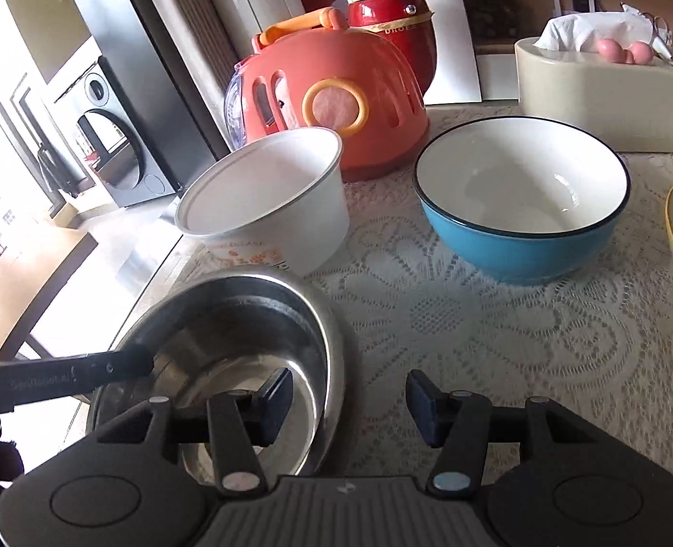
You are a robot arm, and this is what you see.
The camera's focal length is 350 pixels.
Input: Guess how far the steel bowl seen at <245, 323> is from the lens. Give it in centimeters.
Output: approximately 19.2 cm
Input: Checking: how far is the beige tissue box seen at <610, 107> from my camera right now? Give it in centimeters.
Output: approximately 23.5 cm
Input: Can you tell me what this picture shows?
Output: A black gripper is held over a table with a lacy patterned cover, where several bowls, an orange-red toy-like carrier and a tissue box are set out, with a washing machine in the background.
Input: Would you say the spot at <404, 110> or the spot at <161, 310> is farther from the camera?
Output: the spot at <404, 110>
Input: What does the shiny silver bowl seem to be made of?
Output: It seems to be made of metal, probably stainless steel.
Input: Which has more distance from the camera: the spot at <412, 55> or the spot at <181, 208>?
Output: the spot at <412, 55>
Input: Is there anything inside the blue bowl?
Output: No, it's empty.
